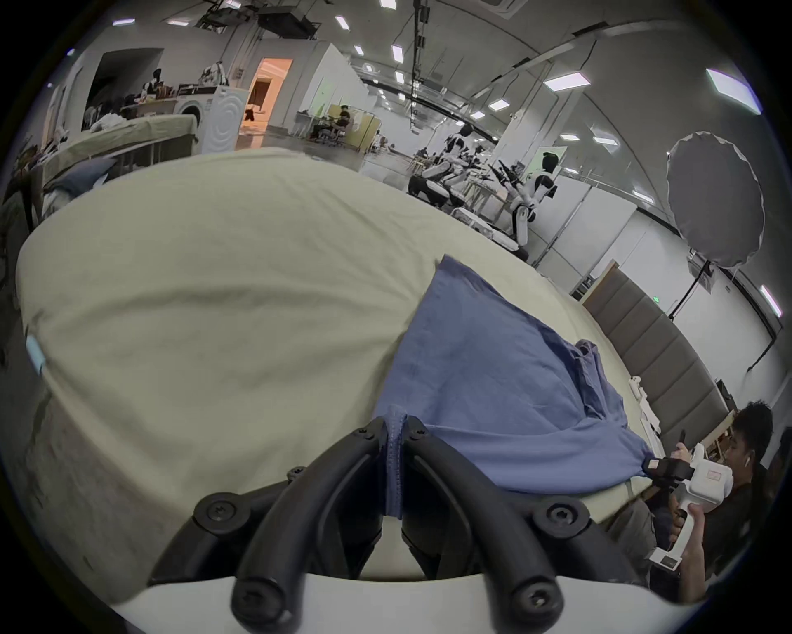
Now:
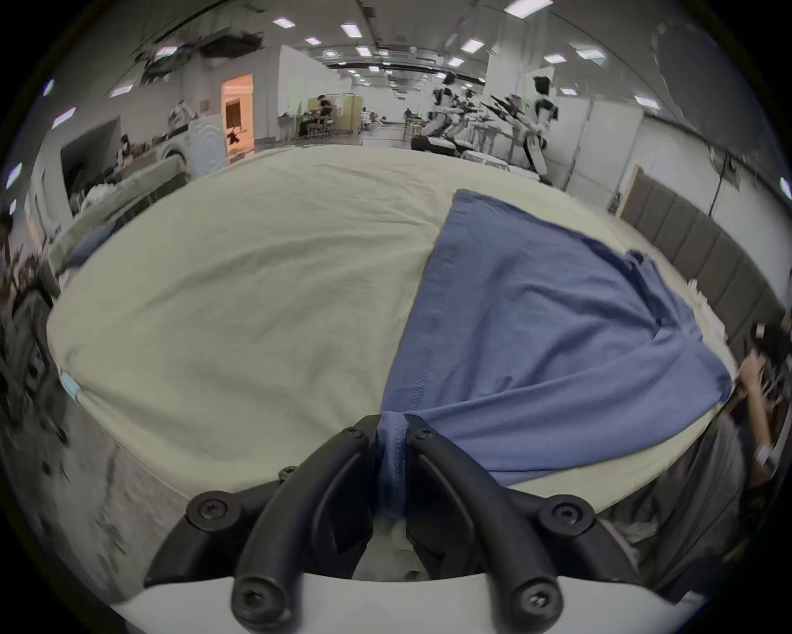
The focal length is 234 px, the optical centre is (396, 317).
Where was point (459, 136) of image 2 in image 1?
[456, 186]
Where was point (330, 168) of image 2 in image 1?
[333, 198]
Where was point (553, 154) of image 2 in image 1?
[537, 228]
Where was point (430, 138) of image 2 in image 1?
[428, 181]
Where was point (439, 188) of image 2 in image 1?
[428, 256]
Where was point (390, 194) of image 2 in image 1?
[383, 252]
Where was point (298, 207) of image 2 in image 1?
[297, 242]
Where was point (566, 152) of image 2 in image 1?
[551, 229]
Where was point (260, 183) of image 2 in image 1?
[265, 191]
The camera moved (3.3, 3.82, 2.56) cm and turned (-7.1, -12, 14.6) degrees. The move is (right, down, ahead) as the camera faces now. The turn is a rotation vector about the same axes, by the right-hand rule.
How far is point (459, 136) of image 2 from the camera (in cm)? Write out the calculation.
In image 1: (456, 186)
Lens distortion: too large to triangulate
Estimated depth ≈ 400.8 cm
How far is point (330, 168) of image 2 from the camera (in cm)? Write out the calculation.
In image 1: (333, 198)
Lens distortion: too large to triangulate
Estimated depth ≈ 44.9 cm
